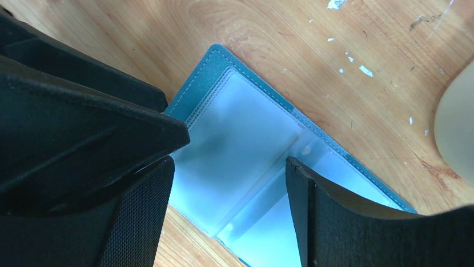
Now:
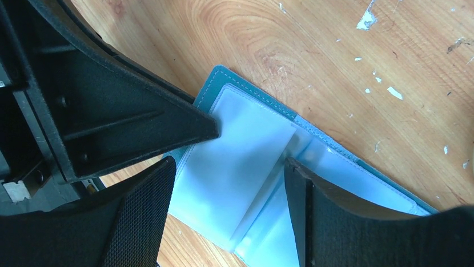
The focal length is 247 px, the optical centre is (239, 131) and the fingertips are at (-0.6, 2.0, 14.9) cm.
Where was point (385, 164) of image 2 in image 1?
[361, 140]
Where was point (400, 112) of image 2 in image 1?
[372, 89]
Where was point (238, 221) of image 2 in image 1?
[227, 211]
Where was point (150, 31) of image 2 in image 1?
[98, 17]
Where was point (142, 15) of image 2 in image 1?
out of view
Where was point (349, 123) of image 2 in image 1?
[325, 103]
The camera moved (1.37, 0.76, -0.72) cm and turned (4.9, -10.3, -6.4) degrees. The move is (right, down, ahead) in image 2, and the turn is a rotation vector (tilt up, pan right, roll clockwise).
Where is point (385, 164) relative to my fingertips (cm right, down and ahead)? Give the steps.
In image 1: (361, 140)
Lens distortion: small
With the camera's turn undone = (361, 140) rotated by (-4.9, 10.3, 6.4) degrees = (421, 182)
Shift in x = 421 - 385 = 36 px
Pixels from centre = 421 - 239 = 182 px
Depth = (focal length * move right - pixels from centre * move ahead) / shift = (247 * 1.37 - 182 * (-0.72)) / 36 = (338.39 - (-131.04)) / 36 = 469.43 / 36 = 13.0 cm
Right of the camera = (x - centre x) * depth / focal length = (385 - 239) * 13.0 / 247 = 7.7 cm
Down from the camera = (y - centre y) * depth / focal length = (164 - 131) * 13.0 / 247 = 1.7 cm
Offset = (right, down, depth) - fingertips = (7.7, 1.7, 13.0) - (-0.6, 2.0, 14.9) = (8.3, -0.3, -1.9) cm
Would the fingertips close on that exact spot? no
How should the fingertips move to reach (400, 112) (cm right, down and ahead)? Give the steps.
In image 1: (372, 89)
Lens distortion: small
With the camera's turn undone = (372, 89) rotated by (-4.9, 10.3, 6.4) degrees = (438, 126)
Shift in x = 438 - 400 = 38 px
Pixels from centre = 438 - 239 = 199 px
Depth = (focal length * move right - pixels from centre * move ahead) / shift = (247 * 1.37 - 199 * (-0.72)) / 38 = (338.39 - (-143.28)) / 38 = 481.67 / 38 = 12.7 cm
Right of the camera = (x - centre x) * depth / focal length = (400 - 239) * 12.7 / 247 = 8.3 cm
Down from the camera = (y - centre y) * depth / focal length = (112 - 131) * 12.7 / 247 = -1.0 cm
Offset = (right, down, depth) - fingertips = (8.3, -1.0, 12.7) - (-0.6, 2.0, 14.9) = (8.9, -3.0, -2.2) cm
Would the fingertips close on that exact spot? no
